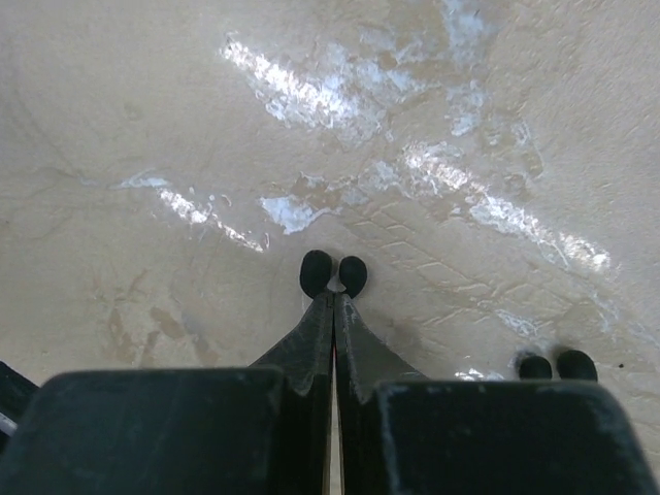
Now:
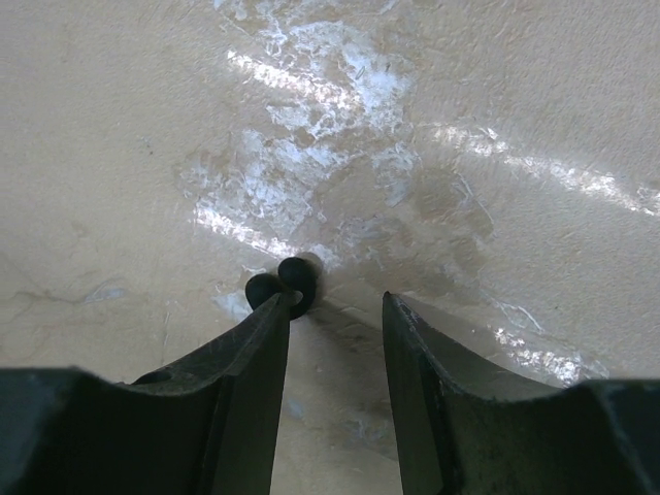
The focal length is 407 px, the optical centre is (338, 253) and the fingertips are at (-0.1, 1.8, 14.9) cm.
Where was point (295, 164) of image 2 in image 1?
[373, 83]
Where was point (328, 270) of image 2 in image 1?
[385, 187]
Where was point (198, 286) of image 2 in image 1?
[249, 185]
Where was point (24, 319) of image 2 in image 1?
[44, 197]
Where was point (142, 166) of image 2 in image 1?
[217, 59]
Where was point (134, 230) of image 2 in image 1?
[193, 121]
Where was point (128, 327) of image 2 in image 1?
[163, 218]
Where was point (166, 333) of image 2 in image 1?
[203, 229]
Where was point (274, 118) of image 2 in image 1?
[362, 37]
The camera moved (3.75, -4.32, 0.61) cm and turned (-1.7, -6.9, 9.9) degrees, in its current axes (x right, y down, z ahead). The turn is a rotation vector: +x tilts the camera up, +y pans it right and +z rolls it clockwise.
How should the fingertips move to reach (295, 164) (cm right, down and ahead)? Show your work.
Same point in image 1: (373, 83)
Lens distortion: small
With the camera's turn undone = (373, 83) rotated by (1.7, 6.9, -9.9) degrees = (392, 58)
Parallax in y = 58 - 164 = -106 px
Pixels from centre = 58 - 253 = -195 px
Depth = (focal length * move down - pixels from centre * move ahead) / parallax = (407 * (-4.32) - (-195) * 0.61) / (-106) = (-1758.24 - (-118.95)) / (-106) = -1639.29 / (-106) = 15.5 cm
Right of the camera = (x - centre x) * depth / focal length = (295 - 338) * 15.5 / 407 = -1.6 cm
Down from the camera = (y - centre y) * depth / focal length = (164 - 253) * 15.5 / 407 = -3.4 cm
Offset = (right, down, depth) - fingertips = (-1.6, -3.4, 15.5) - (-0.1, 1.8, 14.9) = (-1.5, -5.2, 0.6) cm
Between the fingers? no
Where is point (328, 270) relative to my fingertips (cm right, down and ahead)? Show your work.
Same point in image 1: (385, 187)
Lens distortion: small
With the camera's turn undone = (385, 187) rotated by (1.7, 6.9, -9.9) degrees = (422, 162)
Parallax in y = 162 - 270 = -108 px
Pixels from centre = 162 - 253 = -91 px
Depth = (focal length * move down - pixels from centre * move ahead) / parallax = (407 * (-4.32) - (-91) * 0.61) / (-108) = (-1758.24 - (-55.51)) / (-108) = -1702.73 / (-108) = 15.8 cm
Right of the camera = (x - centre x) * depth / focal length = (328 - 338) * 15.8 / 407 = -0.4 cm
Down from the camera = (y - centre y) * depth / focal length = (270 - 253) * 15.8 / 407 = 0.7 cm
Offset = (right, down, depth) - fingertips = (-0.4, 0.7, 15.8) - (-0.1, 1.8, 14.9) = (-0.3, -1.1, 0.9) cm
Between the fingers? maybe
